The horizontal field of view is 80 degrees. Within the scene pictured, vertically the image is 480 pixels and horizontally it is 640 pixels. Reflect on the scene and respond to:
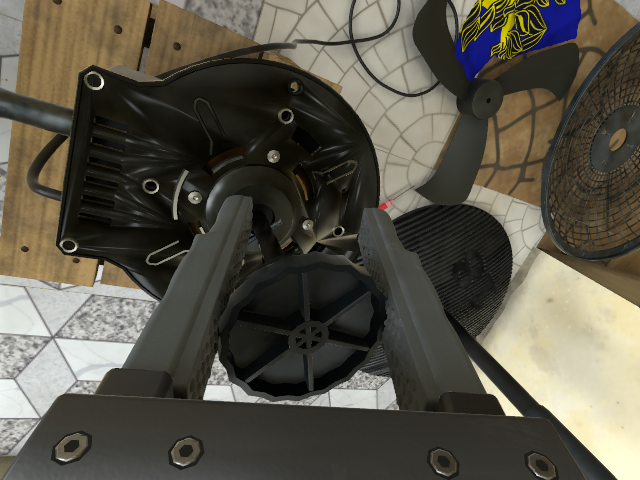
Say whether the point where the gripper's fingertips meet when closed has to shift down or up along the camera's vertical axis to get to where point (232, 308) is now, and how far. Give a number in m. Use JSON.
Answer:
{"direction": "down", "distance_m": 0.026}

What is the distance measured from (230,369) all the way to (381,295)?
0.047 m

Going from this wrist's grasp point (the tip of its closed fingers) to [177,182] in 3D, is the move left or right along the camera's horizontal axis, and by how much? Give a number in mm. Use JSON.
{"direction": "left", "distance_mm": 58}

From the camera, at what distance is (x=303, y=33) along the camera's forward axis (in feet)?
1.892

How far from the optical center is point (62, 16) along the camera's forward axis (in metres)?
0.261

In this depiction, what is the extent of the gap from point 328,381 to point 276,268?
4.6 centimetres

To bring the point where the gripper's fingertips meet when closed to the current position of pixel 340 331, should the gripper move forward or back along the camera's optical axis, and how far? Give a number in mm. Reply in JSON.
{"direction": "back", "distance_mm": 51}

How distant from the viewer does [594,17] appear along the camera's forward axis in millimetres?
720

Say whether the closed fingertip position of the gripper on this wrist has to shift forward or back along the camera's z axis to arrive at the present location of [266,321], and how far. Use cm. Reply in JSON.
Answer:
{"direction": "back", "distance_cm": 6.5}

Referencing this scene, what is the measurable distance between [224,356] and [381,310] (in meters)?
0.046

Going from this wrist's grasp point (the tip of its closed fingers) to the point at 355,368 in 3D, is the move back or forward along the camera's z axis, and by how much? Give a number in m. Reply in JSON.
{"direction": "back", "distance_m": 0.049}

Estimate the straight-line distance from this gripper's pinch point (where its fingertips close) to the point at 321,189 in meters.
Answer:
0.031

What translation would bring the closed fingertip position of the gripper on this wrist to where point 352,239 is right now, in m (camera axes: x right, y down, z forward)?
(0.024, 0.009, 0.045)

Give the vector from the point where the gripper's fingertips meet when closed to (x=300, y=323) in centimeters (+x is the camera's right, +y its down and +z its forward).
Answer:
(0.0, 3.2, -6.4)

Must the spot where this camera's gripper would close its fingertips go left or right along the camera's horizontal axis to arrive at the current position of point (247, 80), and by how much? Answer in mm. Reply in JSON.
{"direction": "left", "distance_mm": 25}

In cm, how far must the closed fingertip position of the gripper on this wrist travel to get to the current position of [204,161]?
5.3

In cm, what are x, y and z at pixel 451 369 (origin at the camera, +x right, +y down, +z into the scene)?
(3.0, 2.9, 8.5)

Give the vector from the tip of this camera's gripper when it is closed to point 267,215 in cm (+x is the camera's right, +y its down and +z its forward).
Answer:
(-1.9, -0.3, 1.4)

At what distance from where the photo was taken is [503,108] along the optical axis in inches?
29.43

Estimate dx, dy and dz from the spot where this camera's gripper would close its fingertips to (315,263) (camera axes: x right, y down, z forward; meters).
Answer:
(0.005, 0.015, -0.071)
